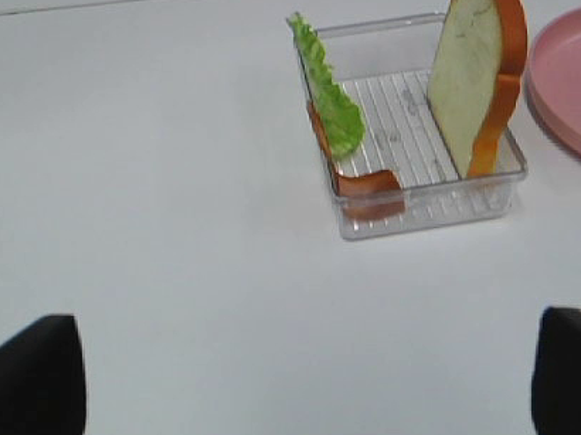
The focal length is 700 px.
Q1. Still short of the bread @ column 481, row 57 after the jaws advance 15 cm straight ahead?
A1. yes

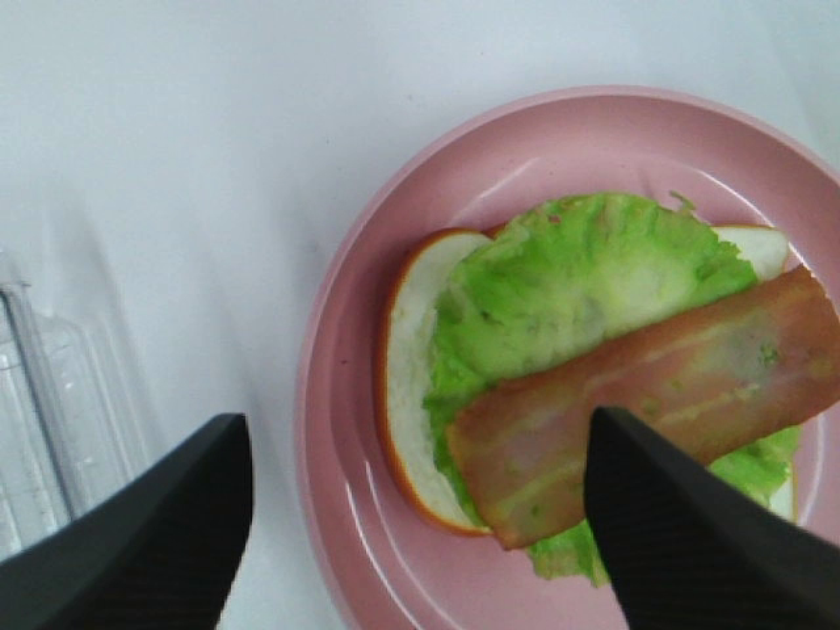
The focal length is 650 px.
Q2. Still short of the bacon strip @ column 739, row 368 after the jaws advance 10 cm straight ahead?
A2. no

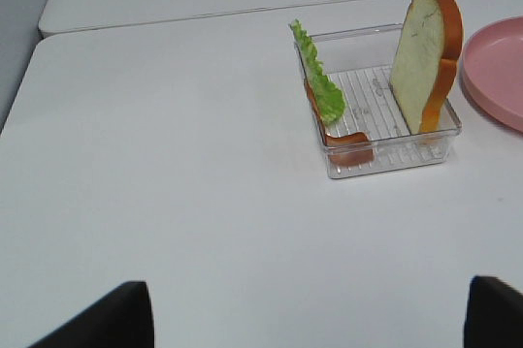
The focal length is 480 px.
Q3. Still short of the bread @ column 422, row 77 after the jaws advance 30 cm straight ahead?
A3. yes

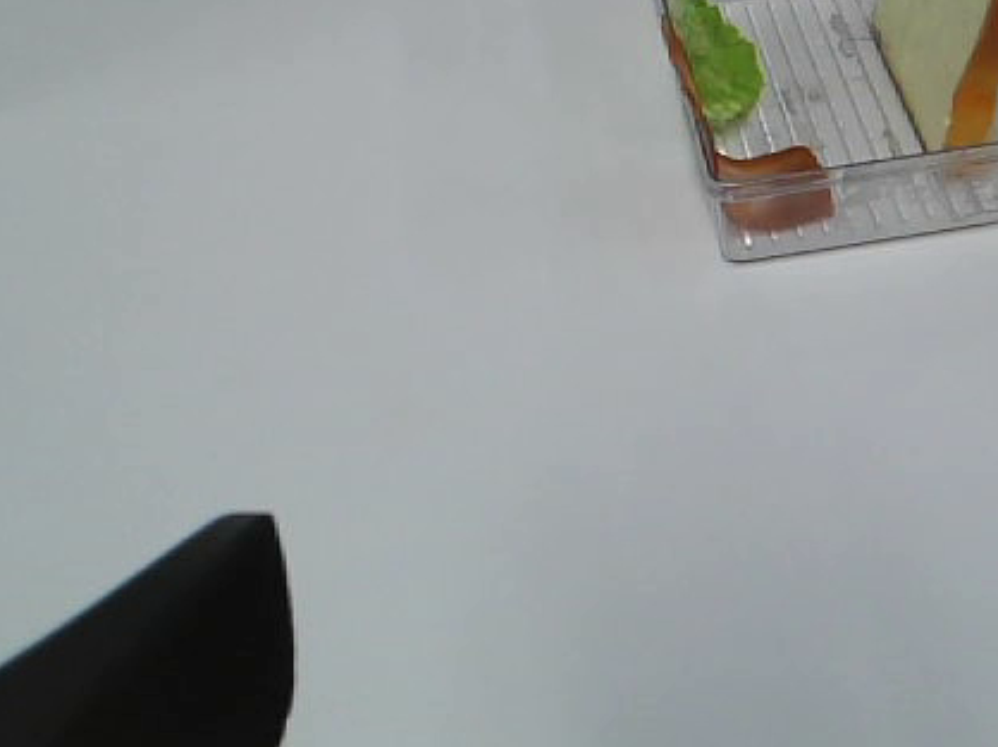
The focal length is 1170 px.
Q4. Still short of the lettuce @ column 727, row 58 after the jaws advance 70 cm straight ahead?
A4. no

